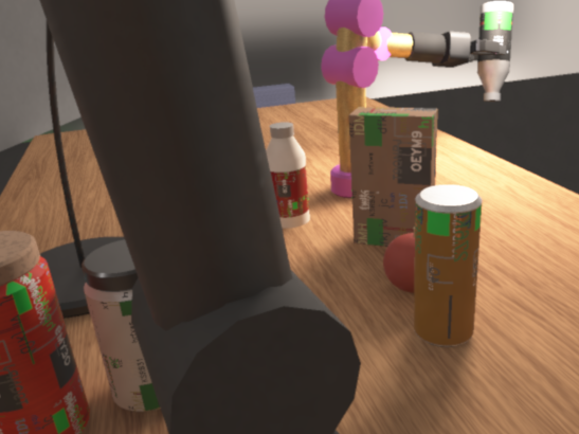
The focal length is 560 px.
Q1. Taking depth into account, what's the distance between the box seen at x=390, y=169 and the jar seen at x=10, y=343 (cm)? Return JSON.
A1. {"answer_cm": 41.0}

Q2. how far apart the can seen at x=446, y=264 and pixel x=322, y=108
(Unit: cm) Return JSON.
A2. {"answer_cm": 97.7}

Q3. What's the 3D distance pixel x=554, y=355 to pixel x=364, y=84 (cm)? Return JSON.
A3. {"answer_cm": 43.9}

